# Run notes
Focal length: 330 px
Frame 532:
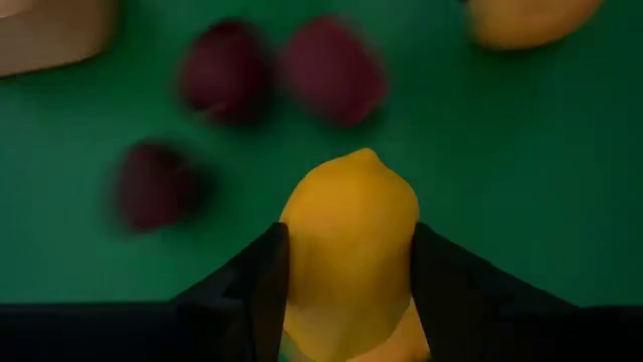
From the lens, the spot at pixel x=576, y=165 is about 0.219 m away.
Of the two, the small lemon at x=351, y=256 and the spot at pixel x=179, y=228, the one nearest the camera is the small lemon at x=351, y=256.
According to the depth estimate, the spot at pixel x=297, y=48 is 0.222 m from the camera.
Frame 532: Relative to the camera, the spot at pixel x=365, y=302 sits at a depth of 0.098 m.
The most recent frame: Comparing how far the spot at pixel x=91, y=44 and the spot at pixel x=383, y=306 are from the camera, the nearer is the spot at pixel x=383, y=306.
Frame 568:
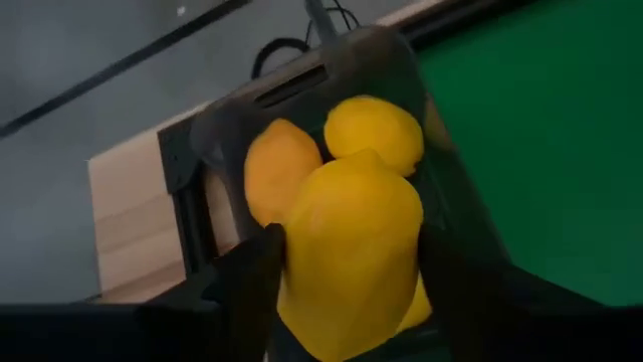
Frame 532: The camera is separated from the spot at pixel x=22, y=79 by 0.350 m.
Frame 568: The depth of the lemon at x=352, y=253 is 0.095 m.
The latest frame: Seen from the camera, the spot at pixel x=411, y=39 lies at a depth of 0.246 m.
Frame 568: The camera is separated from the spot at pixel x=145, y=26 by 1.514 m.
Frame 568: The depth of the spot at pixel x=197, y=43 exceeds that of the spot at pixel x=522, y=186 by 1.195 m.
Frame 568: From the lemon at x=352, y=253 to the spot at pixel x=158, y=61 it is 1.666 m.
